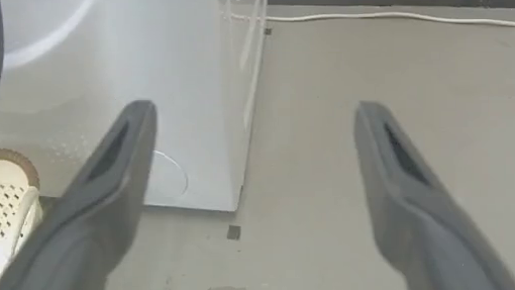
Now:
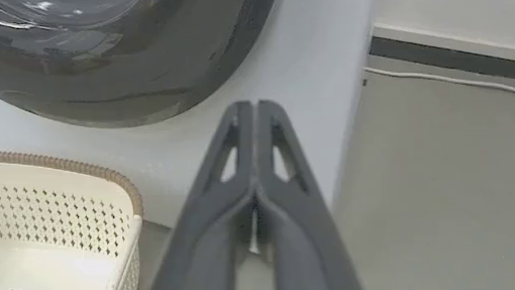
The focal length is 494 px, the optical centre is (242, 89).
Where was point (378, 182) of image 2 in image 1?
[288, 121]
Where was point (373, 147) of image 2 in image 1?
[281, 90]
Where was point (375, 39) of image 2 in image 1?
out of view
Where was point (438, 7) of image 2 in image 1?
out of view
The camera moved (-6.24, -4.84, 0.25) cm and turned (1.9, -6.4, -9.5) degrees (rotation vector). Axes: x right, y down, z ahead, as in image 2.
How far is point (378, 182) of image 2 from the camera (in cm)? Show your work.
Same point in image 1: (288, 121)
Lens distortion: small
Corrected for the turn = (288, 121) rotated by (-1.9, 6.4, 9.5) degrees = (337, 150)
Disparity in x = 337 - 378 = -41 px
Pixels from centre = 337 - 242 = 95 px
Depth = (focal length × move right - pixels from centre × move ahead) / disparity = (494 × (-6.24) - 95 × 0.25) / (-41) = (-3082.56 - 23.75) / (-41) = -3106.31 / (-41) = 75.8 cm
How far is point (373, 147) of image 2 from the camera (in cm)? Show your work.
Same point in image 1: (281, 90)
Lens distortion: small
Corrected for the turn = (281, 90) rotated by (-1.9, 6.4, 9.5) degrees = (335, 118)
Disparity in x = 335 - 373 = -38 px
Pixels from centre = 335 - 242 = 93 px
Depth = (focal length × move right - pixels from centre × move ahead) / disparity = (494 × (-6.24) - 93 × 0.25) / (-38) = (-3082.56 - 23.25) / (-38) = -3105.81 / (-38) = 81.7 cm
